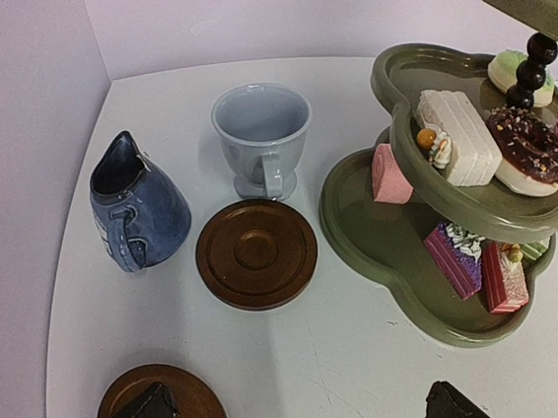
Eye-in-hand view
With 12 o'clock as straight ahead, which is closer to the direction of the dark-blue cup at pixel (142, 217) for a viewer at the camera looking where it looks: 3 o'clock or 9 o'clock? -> 9 o'clock
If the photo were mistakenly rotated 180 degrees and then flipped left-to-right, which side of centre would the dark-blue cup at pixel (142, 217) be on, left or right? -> left
